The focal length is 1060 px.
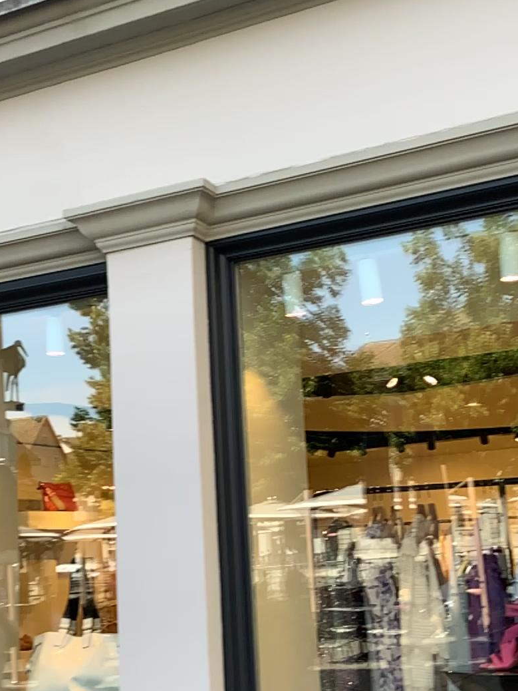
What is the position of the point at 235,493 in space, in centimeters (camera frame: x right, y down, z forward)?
(-7, 45, 317)

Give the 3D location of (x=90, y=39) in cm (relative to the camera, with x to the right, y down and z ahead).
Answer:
(-52, -95, 332)

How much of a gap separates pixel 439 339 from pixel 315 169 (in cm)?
112

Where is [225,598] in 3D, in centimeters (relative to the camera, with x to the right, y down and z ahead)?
(-10, 74, 306)

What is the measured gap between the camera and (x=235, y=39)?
323 centimetres

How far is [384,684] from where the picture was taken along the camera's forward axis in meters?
3.79

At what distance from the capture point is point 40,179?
3.46 meters

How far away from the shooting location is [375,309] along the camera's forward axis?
3.99 metres

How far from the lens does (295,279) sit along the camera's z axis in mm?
3927

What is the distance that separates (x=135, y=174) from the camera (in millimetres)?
3312

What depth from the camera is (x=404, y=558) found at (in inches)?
151

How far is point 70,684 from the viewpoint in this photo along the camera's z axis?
361 cm

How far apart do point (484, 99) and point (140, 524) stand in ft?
4.99

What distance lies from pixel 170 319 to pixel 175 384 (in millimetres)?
196

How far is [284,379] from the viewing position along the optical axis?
3.95 meters
